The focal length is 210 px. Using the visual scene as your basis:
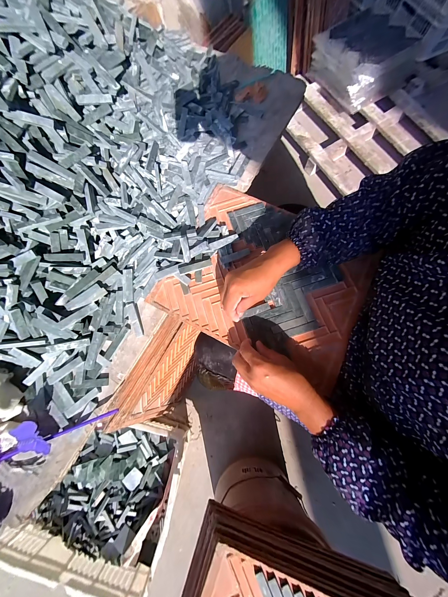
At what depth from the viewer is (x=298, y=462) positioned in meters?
0.713

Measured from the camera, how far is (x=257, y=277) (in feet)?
1.037

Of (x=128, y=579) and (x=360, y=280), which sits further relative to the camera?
(x=128, y=579)

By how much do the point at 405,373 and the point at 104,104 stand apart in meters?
0.612

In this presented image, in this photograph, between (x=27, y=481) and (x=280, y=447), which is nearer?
(x=27, y=481)

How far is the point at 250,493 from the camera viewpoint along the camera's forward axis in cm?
50.4

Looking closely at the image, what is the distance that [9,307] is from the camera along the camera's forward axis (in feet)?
1.083

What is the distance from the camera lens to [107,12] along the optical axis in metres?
0.381

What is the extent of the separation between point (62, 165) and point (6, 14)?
8.12 inches

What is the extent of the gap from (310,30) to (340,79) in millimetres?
372

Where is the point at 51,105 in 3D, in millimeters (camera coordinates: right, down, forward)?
(-290, -326, 361)

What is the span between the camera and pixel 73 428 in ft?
1.122

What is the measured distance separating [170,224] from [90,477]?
0.797 metres

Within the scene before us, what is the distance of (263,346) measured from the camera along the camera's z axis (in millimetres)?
353

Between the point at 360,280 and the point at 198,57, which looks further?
the point at 198,57

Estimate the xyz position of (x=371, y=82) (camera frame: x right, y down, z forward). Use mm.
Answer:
(615, -898, 890)

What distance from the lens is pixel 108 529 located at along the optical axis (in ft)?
2.010

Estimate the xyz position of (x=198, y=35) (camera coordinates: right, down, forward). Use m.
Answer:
(-0.099, -1.023, 0.833)

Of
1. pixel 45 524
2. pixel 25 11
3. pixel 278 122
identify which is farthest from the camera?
pixel 45 524

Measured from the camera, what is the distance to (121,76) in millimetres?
422

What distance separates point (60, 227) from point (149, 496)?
0.772 metres

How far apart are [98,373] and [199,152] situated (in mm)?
478

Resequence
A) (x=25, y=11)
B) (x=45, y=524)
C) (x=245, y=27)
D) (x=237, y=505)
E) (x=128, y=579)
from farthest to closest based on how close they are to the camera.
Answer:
(x=245, y=27)
(x=45, y=524)
(x=128, y=579)
(x=237, y=505)
(x=25, y=11)
